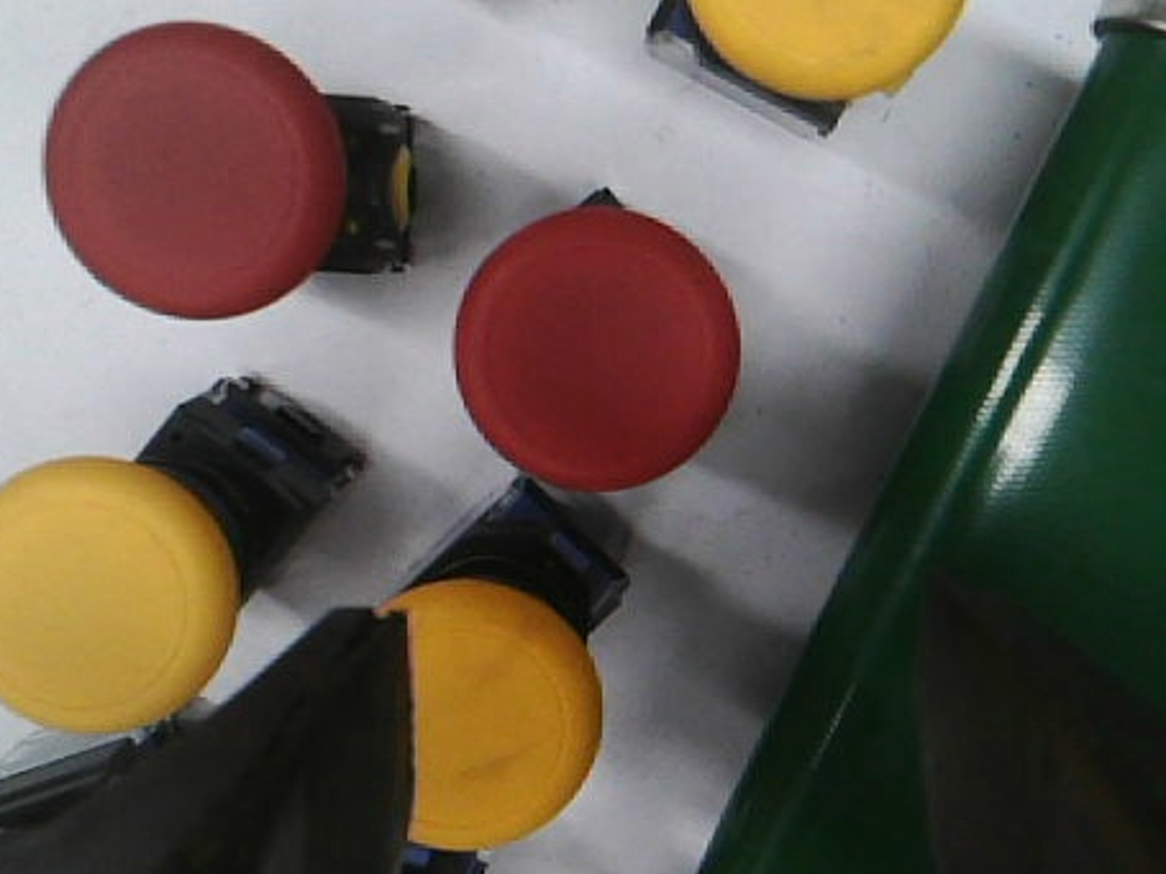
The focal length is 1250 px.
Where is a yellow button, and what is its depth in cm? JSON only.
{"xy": [90, 585], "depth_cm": 17.0}
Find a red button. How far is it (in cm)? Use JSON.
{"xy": [193, 155], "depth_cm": 16.2}
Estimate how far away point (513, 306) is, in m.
0.166
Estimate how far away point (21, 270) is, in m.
0.239
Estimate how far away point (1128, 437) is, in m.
0.174
